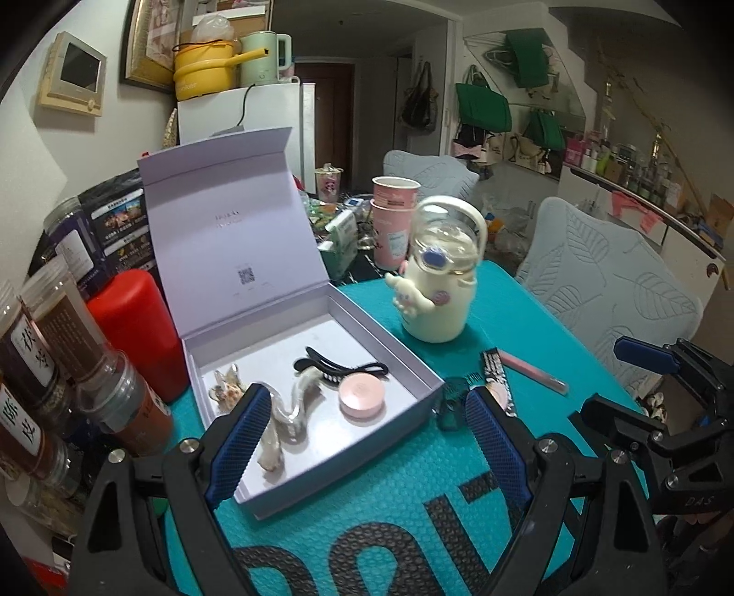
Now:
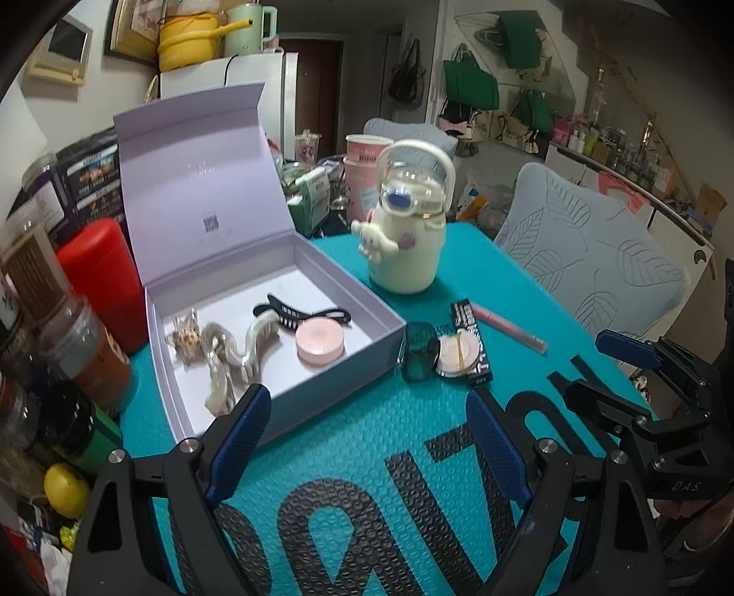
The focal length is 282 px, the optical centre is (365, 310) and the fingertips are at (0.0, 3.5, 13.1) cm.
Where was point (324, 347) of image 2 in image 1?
[367, 402]
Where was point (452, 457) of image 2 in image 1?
[482, 498]
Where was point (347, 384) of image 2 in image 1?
[388, 436]
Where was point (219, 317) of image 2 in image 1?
[259, 369]
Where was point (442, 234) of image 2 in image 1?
[473, 288]
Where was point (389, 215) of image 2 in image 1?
[425, 272]
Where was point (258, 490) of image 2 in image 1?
[311, 535]
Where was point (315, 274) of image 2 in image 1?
[350, 325]
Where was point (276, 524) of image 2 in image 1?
[327, 564]
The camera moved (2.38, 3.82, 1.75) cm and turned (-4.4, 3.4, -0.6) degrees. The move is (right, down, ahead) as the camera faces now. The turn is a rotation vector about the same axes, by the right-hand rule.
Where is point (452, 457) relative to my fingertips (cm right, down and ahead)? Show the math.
Match in image 1: (482, 498)
Lens distortion: too large to triangulate
Estimated depth ≈ 21.5 cm
Right of the camera ≈ 7.6 cm
Down from the camera ≈ 13.0 cm
Offset = (right, down, depth) − fingertips = (7.6, 13.0, 21.5) − (0.0, 3.5, 13.1) = (7.6, 9.5, 8.4) cm
If I closed now, would that point be between the fingertips? no
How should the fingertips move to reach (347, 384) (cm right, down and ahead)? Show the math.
Match in image 1: (388, 436)
Lens distortion: too large to triangulate
Estimated depth ≈ 24.5 cm
Right of the camera ≈ -1.6 cm
Down from the camera ≈ 6.6 cm
Offset = (right, down, depth) − fingertips = (-1.6, 6.6, 24.5) − (0.0, 3.5, 13.1) = (-1.6, 3.1, 11.4) cm
If I closed now, would that point be between the fingertips? no
